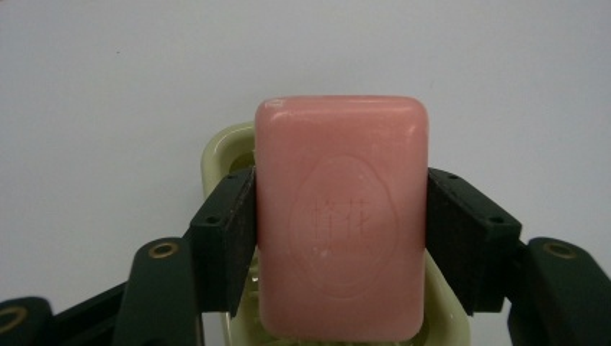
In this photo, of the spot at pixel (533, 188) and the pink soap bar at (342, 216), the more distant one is the spot at pixel (533, 188).
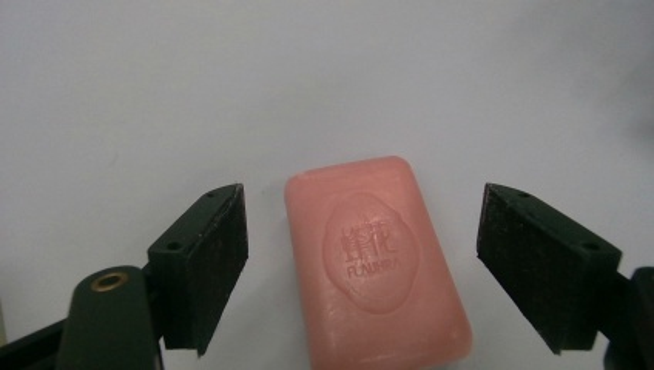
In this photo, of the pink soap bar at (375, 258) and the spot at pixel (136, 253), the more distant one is the spot at pixel (136, 253).
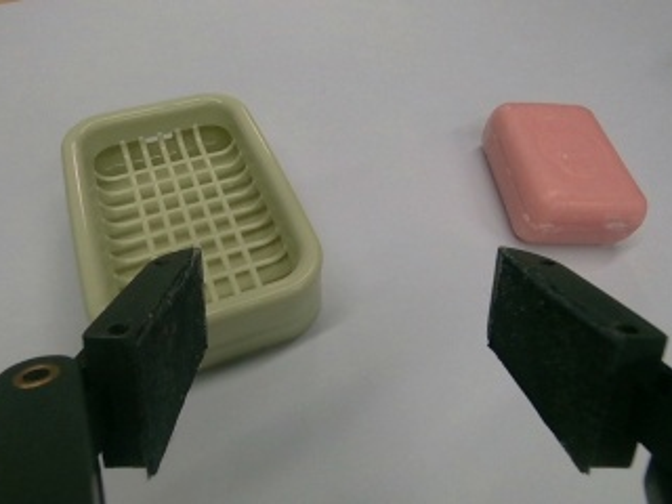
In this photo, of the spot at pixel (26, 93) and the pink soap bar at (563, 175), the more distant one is the spot at pixel (26, 93).
